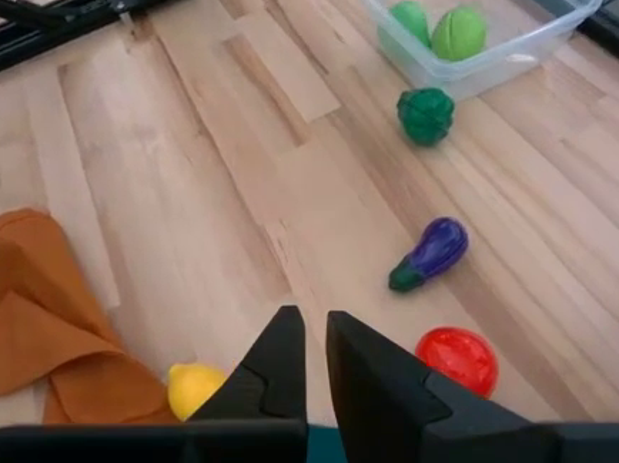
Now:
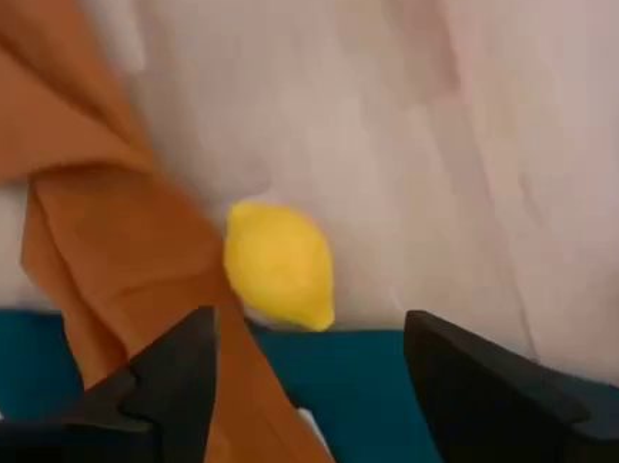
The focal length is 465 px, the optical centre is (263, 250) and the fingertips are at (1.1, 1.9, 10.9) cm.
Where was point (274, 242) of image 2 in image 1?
[197, 383]
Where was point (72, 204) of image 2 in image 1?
[75, 384]
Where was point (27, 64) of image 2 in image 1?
[49, 310]
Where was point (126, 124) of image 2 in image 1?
[108, 334]
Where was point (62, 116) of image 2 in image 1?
[71, 333]
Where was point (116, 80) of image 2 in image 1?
[102, 312]
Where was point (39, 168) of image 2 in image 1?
[55, 367]
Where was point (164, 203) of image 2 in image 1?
[132, 371]
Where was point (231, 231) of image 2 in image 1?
[171, 380]
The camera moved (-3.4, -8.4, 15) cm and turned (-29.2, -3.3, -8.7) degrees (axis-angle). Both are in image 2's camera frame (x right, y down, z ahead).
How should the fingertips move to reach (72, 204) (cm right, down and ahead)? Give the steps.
In image 1: (75, 384)
Lens distortion: small
Without the rotation = (75, 384) rotated by (29.2, 3.3, 8.7) degrees = (106, 114)
Disparity in y = 114 - 204 = -90 px
Pixels from centre = 114 - 250 = -136 px
Depth = (focal length · move down - pixels from centre · move ahead) / disparity = (465 · (-8.4) - (-136) · 15) / (-90) = (-3906 - (-2040)) / (-90) = -1866 / (-90) = 20.7 cm
Right of the camera = (x - centre x) · depth / focal length = (72 - 263) · 20.7 / 465 = -8.5 cm
Down from the camera = (y - centre y) · depth / focal length = (204 - 250) · 20.7 / 465 = -2.0 cm
From the fingertips = (right, down, depth) - fingertips = (-8.5, -2.0, 20.7) - (1.1, 1.9, 10.9) = (-9.6, -3.9, 9.8) cm
Between the fingers? no
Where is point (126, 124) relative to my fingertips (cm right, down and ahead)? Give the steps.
In image 1: (108, 334)
Lens distortion: small
Without the rotation = (108, 334) rotated by (29.2, 3.3, 8.7) degrees = (138, 68)
Disparity in y = 68 - 124 = -56 px
Pixels from centre = 68 - 250 = -182 px
Depth = (focal length · move down - pixels from centre · move ahead) / disparity = (465 · (-8.4) - (-182) · 15) / (-56) = (-3906 - (-2730)) / (-56) = -1176 / (-56) = 21.0 cm
Right of the camera = (x - centre x) · depth / focal length = (126 - 263) · 21.0 / 465 = -6.2 cm
Down from the camera = (y - centre y) · depth / focal length = (124 - 250) · 21.0 / 465 = -5.7 cm
From the fingertips = (right, down, depth) - fingertips = (-6.2, -5.7, 21.0) - (1.1, 1.9, 10.9) = (-7.3, -7.6, 10.1) cm
Between the fingers? no
